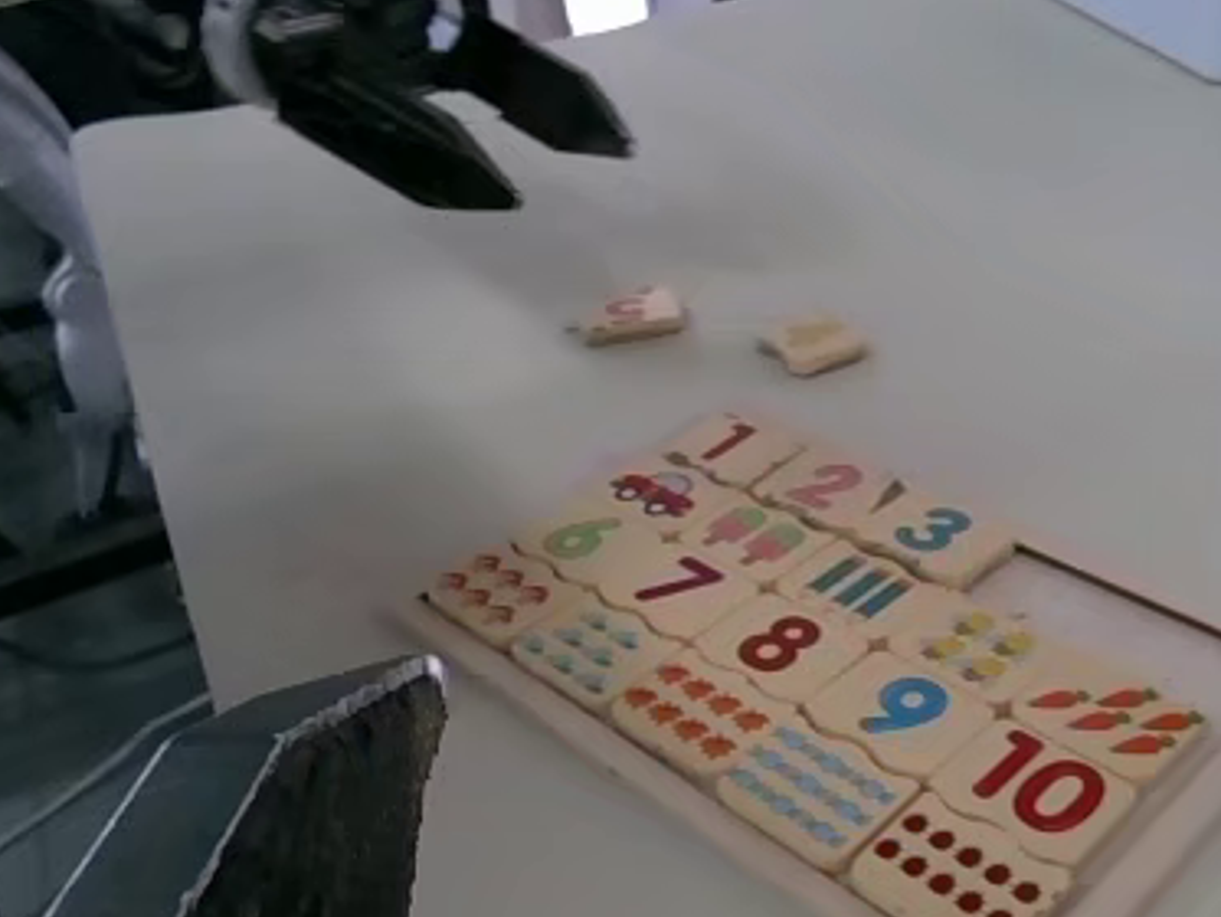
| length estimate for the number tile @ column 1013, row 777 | 34 mm |
